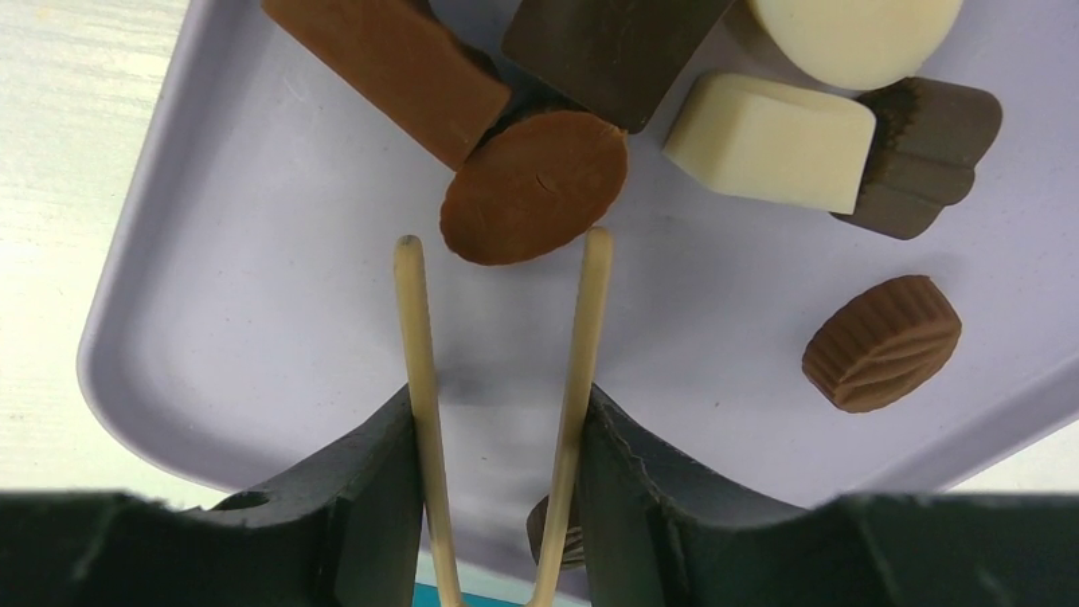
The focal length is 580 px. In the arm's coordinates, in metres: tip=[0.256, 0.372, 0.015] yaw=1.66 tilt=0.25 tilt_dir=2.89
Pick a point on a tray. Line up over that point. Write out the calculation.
Tray: at (242, 355)
Where the gripper would land: (499, 381)
Gap right in the image: about -0.063 m
Gap up in the image: about 0.011 m
Image right, in the arm's axes = (cos(yaw), sin(yaw)) = (cos(1.66), sin(1.66)) = (-0.089, 0.996)
Image up, in the arm's axes = (-sin(yaw), cos(yaw)) = (-0.996, -0.089)
Move = gap right * image right + gap up * image up = -0.063 * (-0.089, 0.996) + 0.011 * (-0.996, -0.089) = (-0.005, -0.064) m
New position = tip + move = (0.256, 0.372) + (-0.005, -0.064) = (0.251, 0.308) m
Length of the move = sqrt((-0.005)^2 + (-0.064)^2) = 0.064 m
Lined up before moving (within 0.02 m)? 0.064 >= 0.02, so no
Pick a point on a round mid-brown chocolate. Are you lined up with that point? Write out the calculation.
Round mid-brown chocolate: at (539, 181)
Where the gripper would land: (499, 381)
Gap right in the image: about 0.006 m
Gap up in the image: about 0.063 m
Image right, in the arm's axes = (cos(yaw), sin(yaw)) = (cos(1.66), sin(1.66)) = (-0.089, 0.996)
Image up, in the arm's axes = (-sin(yaw), cos(yaw)) = (-0.996, -0.089)
Move = gap right * image right + gap up * image up = 0.006 * (-0.089, 0.996) + 0.063 * (-0.996, -0.089) = (-0.063, 0.000) m
New position = tip + move = (0.256, 0.372) + (-0.063, 0.000) = (0.193, 0.372) m
Length of the move = sqrt((-0.063)^2 + 0.000^2) = 0.063 m
Lined up (within 0.02 m)? 0.063 >= 0.02, so no
